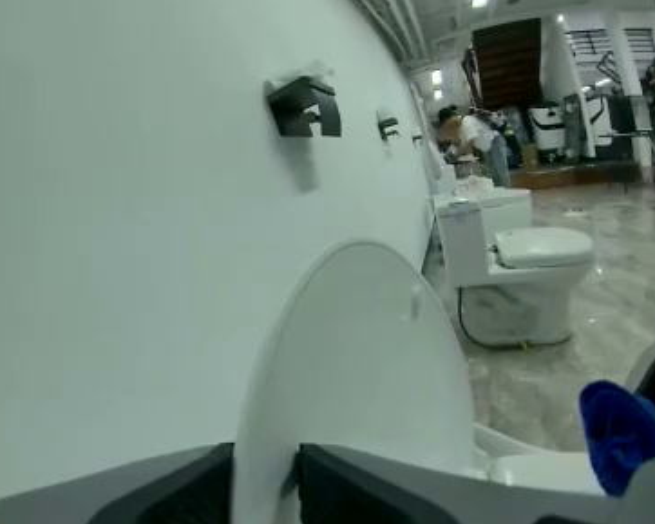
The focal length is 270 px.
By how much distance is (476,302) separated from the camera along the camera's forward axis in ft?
4.091

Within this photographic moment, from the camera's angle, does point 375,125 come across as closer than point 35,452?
No

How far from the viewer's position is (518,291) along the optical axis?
114.4cm

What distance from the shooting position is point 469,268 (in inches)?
41.82

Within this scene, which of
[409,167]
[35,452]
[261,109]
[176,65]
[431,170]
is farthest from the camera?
[431,170]

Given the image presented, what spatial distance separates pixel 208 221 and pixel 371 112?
4.604 ft

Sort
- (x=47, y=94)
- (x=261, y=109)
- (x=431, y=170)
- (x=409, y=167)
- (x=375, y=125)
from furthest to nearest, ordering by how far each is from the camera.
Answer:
(x=431, y=170)
(x=409, y=167)
(x=375, y=125)
(x=261, y=109)
(x=47, y=94)

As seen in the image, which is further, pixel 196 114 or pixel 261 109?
pixel 261 109

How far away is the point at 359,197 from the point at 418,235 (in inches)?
50.23

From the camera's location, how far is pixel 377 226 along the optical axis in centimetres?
117.5

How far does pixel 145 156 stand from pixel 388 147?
5.204 feet

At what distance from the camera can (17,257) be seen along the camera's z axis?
0.160 m

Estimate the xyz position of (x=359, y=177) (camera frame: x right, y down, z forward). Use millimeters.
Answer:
(124, -320, 1059)

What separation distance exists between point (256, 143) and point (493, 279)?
3.237 ft

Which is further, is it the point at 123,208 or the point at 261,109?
the point at 261,109

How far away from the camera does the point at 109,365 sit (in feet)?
0.732

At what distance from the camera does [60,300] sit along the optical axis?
0.192 meters

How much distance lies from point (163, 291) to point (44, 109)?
0.270 m

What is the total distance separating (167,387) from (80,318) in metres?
0.140

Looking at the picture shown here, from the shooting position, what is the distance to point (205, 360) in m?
0.342

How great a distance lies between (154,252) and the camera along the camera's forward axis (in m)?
0.305

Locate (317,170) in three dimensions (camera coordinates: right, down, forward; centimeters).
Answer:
(-2.2, -25.2, 75.7)

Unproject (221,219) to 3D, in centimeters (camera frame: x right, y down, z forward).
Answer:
(-16.6, -7.2, 41.8)
